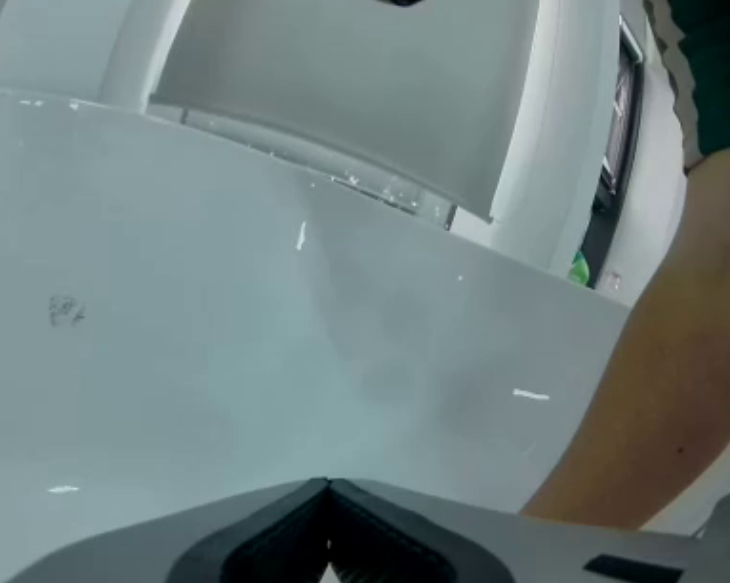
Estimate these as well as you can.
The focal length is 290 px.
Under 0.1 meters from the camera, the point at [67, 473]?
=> No.
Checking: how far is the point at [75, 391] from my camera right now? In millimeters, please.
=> 211
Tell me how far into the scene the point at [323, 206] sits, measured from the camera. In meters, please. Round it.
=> 0.31
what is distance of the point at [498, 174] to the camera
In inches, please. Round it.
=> 27
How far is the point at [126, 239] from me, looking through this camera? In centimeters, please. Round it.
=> 23
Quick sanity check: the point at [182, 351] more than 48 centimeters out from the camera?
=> No.
